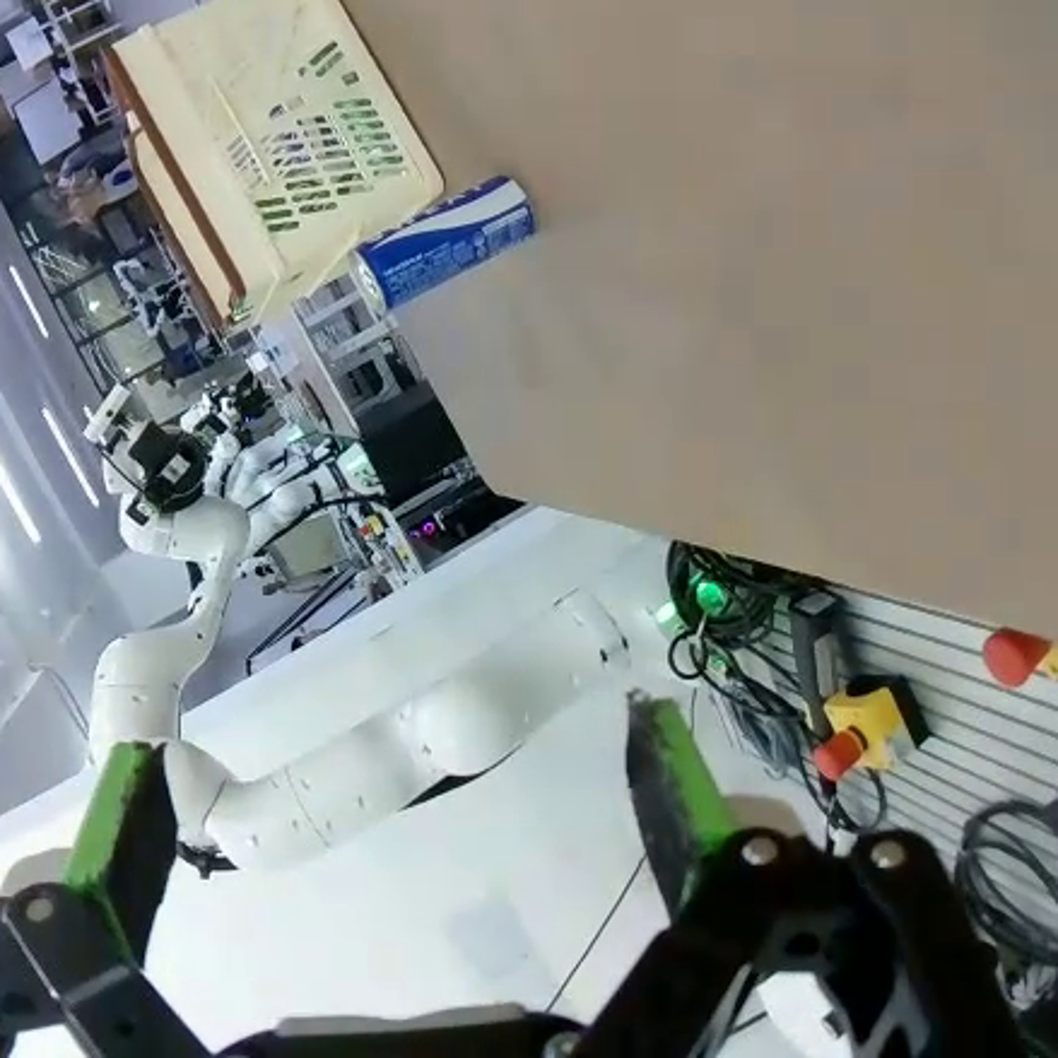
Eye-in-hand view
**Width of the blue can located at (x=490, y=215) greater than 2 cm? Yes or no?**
yes

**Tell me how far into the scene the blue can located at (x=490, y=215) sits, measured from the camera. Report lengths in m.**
0.586 m

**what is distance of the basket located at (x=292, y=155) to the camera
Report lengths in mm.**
681 mm

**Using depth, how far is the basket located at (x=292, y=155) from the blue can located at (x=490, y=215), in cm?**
20.2 cm

